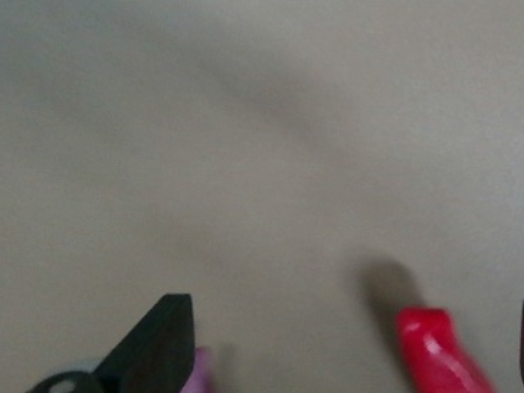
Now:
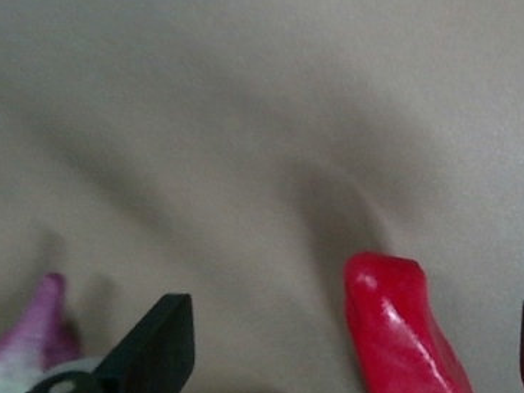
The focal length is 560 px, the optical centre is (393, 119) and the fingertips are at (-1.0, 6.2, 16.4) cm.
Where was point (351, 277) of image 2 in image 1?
[400, 324]
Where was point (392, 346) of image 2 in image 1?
[433, 367]
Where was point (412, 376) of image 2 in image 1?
[450, 385]
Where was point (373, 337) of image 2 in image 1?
[419, 363]
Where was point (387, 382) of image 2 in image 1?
[433, 391]
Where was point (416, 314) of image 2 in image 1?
[449, 343]
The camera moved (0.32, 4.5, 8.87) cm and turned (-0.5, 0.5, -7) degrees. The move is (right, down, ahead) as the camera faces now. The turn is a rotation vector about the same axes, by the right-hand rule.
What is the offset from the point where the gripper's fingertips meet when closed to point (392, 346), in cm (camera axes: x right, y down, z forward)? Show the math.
Match in image 1: (433, 367)
Lens distortion: small, but the parallax is too slight for a reliable depth
Depth ≈ 16.5 cm
Right of the camera = (x - centre x) * depth / focal length = (392 - 393) * 16.5 / 560 = 0.0 cm
Down from the camera = (y - centre y) * depth / focal length = (346 - 119) * 16.5 / 560 = 6.7 cm
Offset = (right, down, depth) - fingertips = (0.0, 6.7, 16.5) - (-1.0, 6.2, 16.4) = (1.0, 0.5, 0.1) cm
Between the fingers? yes
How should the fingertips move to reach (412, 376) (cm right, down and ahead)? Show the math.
Match in image 1: (450, 385)
Lens distortion: small
With the camera's turn undone = (450, 385) rotated by (0.5, -0.5, 7) degrees = (412, 384)
Shift in y = 384 - 376 = 8 px, too small to triangulate
Depth ≈ 16.7 cm
Right of the camera = (x - centre x) * depth / focal length = (412 - 393) * 16.7 / 560 = 0.6 cm
Down from the camera = (y - centre y) * depth / focal length = (376 - 119) * 16.7 / 560 = 7.7 cm
Offset = (right, down, depth) - fingertips = (0.6, 7.7, 16.7) - (-1.0, 6.2, 16.4) = (1.6, 1.5, 0.3) cm
Between the fingers? maybe
